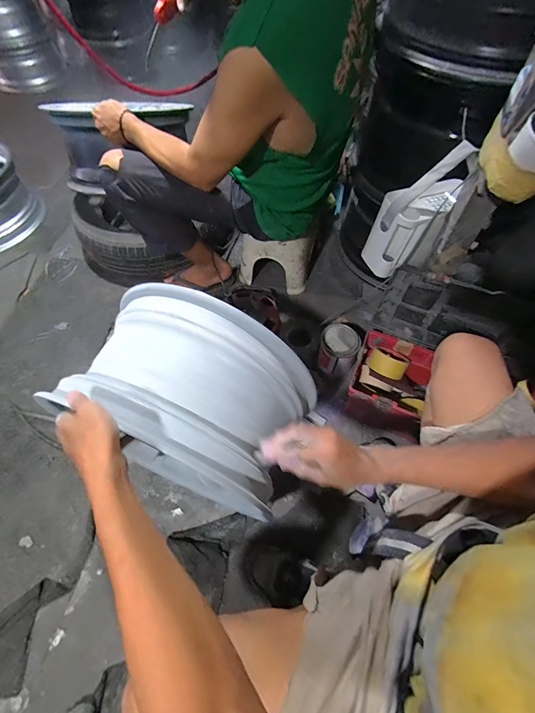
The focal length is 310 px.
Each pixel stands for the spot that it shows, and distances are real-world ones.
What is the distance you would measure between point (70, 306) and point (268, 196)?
751 millimetres

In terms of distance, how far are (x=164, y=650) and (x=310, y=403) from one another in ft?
1.480

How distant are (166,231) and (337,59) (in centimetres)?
50.9

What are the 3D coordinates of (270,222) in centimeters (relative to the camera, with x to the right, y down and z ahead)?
(0.7, -34.0, 79.9)

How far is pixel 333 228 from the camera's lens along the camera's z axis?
3.819 feet

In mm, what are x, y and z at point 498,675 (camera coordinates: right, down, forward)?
(145, 200, 197)

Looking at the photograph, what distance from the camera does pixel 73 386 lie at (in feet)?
1.481

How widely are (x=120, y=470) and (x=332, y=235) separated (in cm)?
103.3

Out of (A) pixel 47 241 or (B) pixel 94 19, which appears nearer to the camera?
(A) pixel 47 241

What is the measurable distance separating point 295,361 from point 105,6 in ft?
6.996

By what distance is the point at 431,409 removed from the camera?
0.575 m

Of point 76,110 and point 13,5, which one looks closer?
point 76,110

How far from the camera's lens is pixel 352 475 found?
0.434 m

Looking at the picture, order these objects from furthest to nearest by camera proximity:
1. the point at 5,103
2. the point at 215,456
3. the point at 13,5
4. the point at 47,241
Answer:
the point at 5,103 > the point at 13,5 > the point at 47,241 > the point at 215,456

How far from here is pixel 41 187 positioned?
1.303 m

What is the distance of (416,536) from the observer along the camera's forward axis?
1.387 ft

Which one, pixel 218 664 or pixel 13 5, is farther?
pixel 13 5

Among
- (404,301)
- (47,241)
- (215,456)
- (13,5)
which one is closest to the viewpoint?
(215,456)

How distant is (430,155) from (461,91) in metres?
0.129

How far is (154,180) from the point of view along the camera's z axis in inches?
28.12

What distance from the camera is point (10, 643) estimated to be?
0.618 meters

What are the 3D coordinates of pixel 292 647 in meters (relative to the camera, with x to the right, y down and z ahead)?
(0.031, 0.364, 0.393)

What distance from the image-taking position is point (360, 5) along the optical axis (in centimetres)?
50.6
